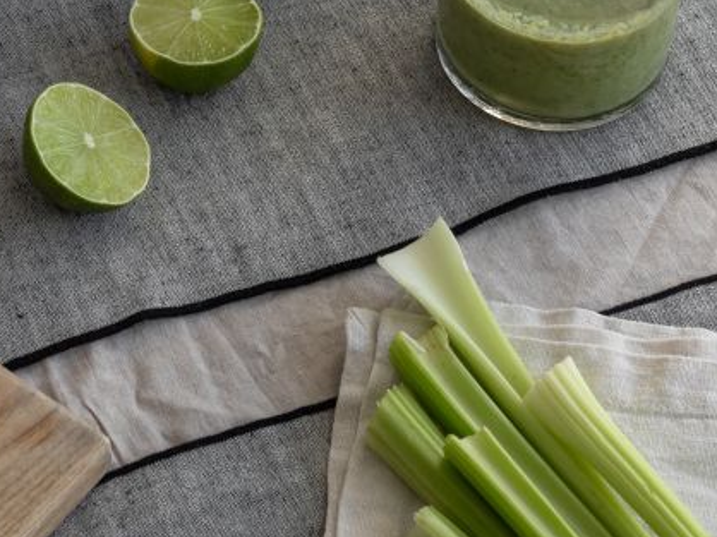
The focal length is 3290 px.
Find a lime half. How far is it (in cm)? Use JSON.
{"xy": [83, 150], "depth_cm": 110.4}
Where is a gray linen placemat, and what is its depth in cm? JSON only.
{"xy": [62, 18], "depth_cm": 116.2}
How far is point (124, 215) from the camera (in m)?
1.11
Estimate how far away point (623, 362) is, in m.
1.05
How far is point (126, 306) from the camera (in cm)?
108.0
